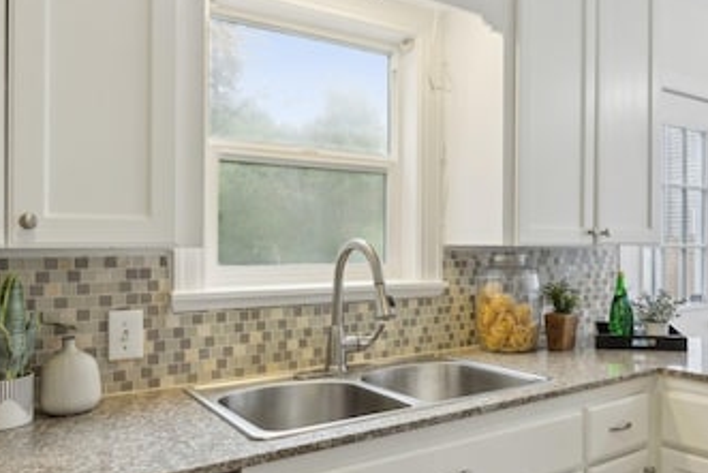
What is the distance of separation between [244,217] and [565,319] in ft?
3.75

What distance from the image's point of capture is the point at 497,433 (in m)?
1.60

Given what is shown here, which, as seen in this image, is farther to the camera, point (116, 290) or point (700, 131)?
point (700, 131)

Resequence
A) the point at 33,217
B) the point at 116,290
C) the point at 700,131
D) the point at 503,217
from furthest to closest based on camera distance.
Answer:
the point at 700,131 > the point at 503,217 > the point at 116,290 > the point at 33,217

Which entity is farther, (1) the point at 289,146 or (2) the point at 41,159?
(1) the point at 289,146

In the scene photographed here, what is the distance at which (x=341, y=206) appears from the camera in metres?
2.30

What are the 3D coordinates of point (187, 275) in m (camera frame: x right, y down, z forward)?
(-0.44, 0.10, 1.89)

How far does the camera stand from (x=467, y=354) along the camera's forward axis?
7.43 ft

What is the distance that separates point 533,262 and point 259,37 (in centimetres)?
129

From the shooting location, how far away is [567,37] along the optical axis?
2.26m

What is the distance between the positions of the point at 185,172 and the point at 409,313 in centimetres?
97

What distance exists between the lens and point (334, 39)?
89.6 inches

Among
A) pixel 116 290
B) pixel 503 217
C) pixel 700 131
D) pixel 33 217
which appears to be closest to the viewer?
pixel 33 217

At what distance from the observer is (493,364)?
6.73 ft

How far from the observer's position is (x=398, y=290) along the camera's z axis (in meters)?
2.24

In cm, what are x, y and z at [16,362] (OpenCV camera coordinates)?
(-69, 26, 151)

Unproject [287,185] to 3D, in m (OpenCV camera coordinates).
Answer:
(-0.20, -0.16, 2.18)

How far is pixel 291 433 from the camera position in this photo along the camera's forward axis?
138 centimetres

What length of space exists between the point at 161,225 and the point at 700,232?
282 cm

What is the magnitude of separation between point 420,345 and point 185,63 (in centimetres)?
119

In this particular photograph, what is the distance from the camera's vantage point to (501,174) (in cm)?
216

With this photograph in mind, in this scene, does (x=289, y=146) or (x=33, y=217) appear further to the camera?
(x=289, y=146)

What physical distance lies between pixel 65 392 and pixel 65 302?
24cm
